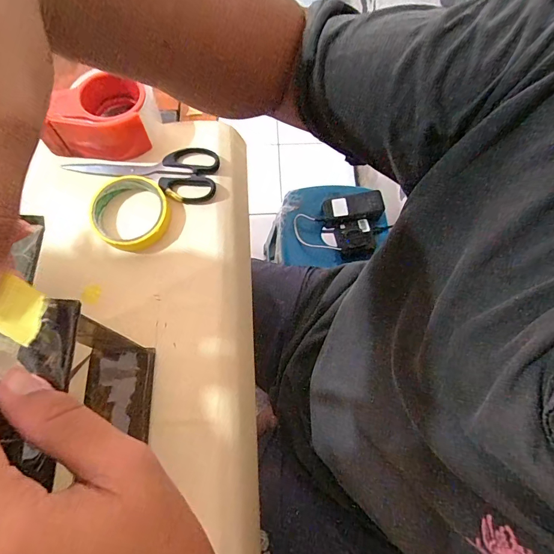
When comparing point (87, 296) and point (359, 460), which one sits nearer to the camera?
point (359, 460)

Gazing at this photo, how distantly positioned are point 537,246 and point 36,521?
249mm

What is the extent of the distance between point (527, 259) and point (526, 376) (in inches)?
2.50

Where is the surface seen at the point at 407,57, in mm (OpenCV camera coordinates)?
(85, -142, 235)

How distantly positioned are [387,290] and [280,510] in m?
0.351

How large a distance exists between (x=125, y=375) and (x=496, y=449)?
0.329 meters

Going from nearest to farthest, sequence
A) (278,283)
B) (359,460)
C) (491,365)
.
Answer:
(491,365), (359,460), (278,283)

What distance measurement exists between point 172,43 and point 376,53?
0.142 m

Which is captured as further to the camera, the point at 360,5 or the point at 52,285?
the point at 360,5

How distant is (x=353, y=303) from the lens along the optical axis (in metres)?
0.402

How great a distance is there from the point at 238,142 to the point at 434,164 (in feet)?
1.035

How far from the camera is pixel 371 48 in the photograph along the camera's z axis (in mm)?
249

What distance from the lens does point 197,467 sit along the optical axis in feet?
1.190

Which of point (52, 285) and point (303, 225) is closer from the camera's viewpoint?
point (52, 285)

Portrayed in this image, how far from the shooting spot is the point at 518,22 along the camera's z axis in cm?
19.5

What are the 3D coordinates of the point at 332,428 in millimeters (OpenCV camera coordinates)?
(64, 174, 417)

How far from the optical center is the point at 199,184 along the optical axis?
1.479 ft

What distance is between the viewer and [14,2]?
0.126 metres

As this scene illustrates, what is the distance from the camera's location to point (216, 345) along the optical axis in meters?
0.398

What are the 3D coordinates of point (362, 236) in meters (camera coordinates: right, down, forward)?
(0.186, -0.088, 0.785)

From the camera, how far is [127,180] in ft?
1.436

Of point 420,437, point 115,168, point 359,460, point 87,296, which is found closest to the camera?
point 420,437

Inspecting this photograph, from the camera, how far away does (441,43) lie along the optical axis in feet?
0.723
